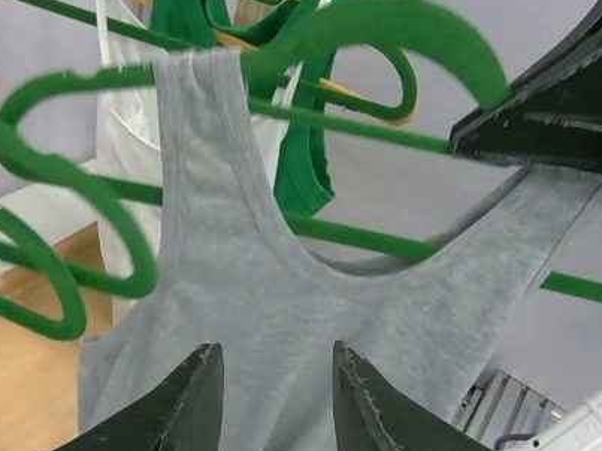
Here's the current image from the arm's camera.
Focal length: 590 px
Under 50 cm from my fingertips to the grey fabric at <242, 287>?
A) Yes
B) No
A) Yes

